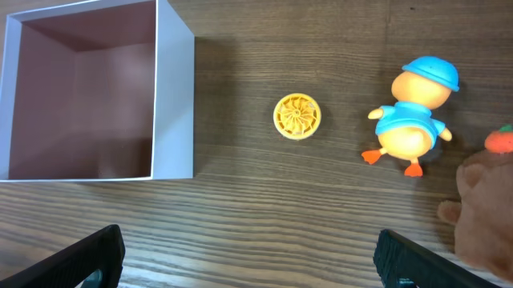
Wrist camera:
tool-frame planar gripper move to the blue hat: 16.8 centimeters right, then 3.5 centimeters up
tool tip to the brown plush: 23.8 centimeters
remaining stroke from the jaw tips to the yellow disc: 19.9 centimeters
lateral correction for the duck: 14.4 centimeters right
